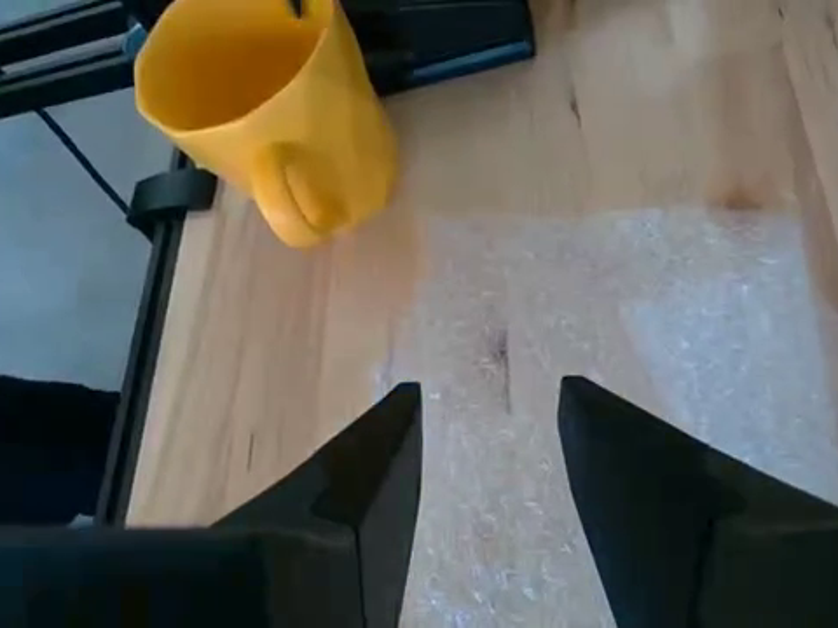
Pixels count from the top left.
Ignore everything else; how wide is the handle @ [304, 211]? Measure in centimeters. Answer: Around 4.1 cm, I'd say.
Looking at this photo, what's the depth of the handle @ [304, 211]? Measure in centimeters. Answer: Maybe 23.1 cm.
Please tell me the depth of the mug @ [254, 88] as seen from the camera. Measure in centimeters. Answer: I'd say 27.0 cm.
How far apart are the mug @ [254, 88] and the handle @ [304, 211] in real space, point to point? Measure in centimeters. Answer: Roughly 8.5 cm.
